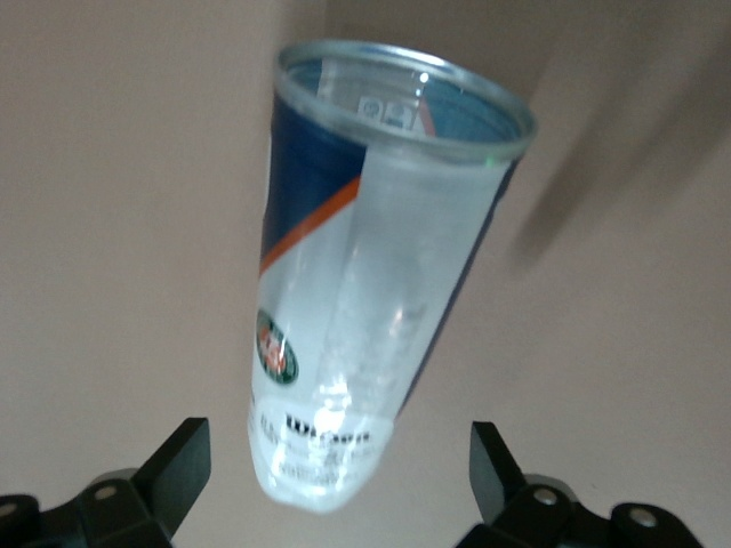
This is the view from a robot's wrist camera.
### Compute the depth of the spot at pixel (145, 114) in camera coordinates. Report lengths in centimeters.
Depth: 18.4cm.

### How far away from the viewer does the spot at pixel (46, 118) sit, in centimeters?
It's about 19.4cm away.

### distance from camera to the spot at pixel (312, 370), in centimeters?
That's 15.5cm.

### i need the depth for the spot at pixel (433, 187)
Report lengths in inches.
Its depth is about 4.5in.

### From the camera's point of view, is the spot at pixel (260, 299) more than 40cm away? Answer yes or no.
no

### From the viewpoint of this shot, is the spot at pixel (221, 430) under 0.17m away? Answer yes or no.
no

